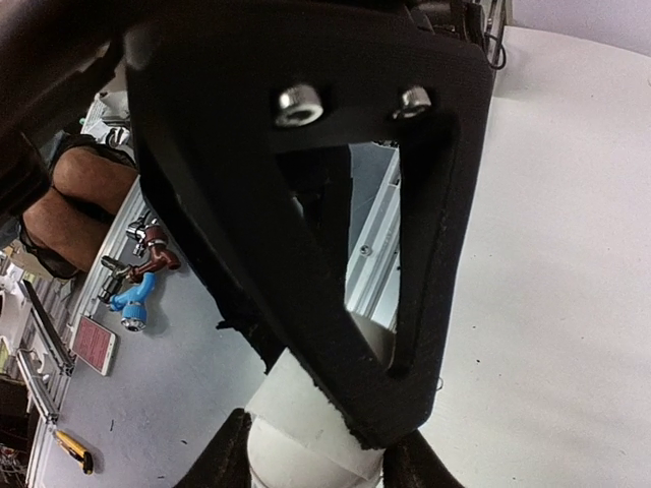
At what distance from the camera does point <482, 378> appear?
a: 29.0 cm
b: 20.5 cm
a

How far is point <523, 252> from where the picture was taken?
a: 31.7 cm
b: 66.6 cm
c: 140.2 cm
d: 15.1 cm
a

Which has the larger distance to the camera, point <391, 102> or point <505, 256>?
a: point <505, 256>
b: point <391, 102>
a

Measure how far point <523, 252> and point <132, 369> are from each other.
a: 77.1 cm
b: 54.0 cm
b

